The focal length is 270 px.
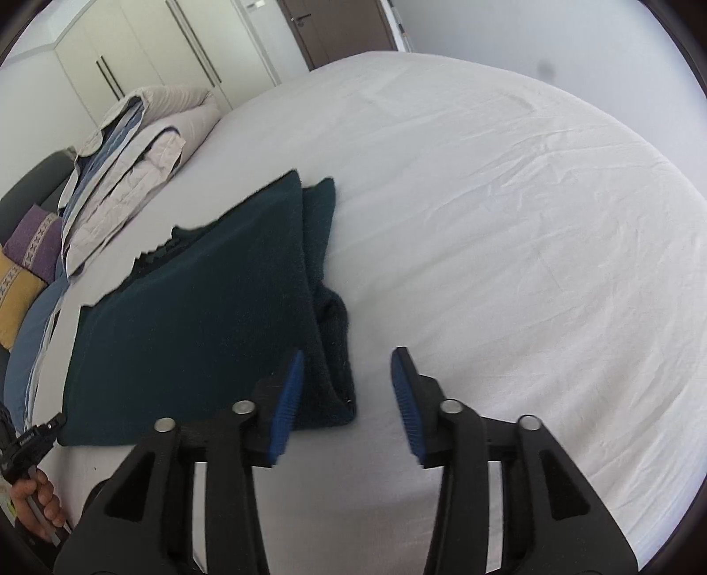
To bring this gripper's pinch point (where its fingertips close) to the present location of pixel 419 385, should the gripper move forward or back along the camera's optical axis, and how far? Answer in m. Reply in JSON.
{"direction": "back", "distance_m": 0.042}

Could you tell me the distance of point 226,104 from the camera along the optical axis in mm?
1784

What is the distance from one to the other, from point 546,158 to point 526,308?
0.151 metres

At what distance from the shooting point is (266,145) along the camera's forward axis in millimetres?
432

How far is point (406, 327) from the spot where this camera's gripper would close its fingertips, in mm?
36

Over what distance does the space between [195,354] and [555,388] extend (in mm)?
205

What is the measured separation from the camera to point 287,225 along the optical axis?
7.66 inches

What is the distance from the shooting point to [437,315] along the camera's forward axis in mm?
140

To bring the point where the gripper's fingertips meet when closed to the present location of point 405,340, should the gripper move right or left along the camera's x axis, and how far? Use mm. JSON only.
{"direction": "right", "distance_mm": 29}

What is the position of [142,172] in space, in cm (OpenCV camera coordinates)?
(-58.2, -31.8, 57.3)

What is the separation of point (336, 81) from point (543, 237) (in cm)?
76.7

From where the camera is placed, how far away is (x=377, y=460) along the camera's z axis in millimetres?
106

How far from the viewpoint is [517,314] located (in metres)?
0.121

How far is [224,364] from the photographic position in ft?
0.484

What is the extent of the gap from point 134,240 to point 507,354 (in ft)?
2.079

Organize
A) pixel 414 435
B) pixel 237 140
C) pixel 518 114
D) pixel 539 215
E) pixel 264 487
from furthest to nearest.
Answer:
pixel 237 140, pixel 518 114, pixel 539 215, pixel 264 487, pixel 414 435

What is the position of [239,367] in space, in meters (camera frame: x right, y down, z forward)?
(-0.061, 0.048, 0.144)

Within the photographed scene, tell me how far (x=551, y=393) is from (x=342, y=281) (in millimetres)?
138

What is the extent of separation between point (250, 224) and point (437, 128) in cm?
22.5

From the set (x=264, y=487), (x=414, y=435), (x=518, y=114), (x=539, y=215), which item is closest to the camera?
(x=414, y=435)

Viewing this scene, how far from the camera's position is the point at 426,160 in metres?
0.231

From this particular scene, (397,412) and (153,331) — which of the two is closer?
(397,412)

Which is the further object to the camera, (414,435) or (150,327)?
(150,327)

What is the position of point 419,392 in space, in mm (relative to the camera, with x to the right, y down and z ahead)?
(24, 36, 84)

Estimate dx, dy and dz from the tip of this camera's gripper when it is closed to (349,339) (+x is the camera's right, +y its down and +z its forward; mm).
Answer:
(0, -6, 19)

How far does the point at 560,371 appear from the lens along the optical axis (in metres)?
0.094

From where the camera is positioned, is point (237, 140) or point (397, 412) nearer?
point (397, 412)
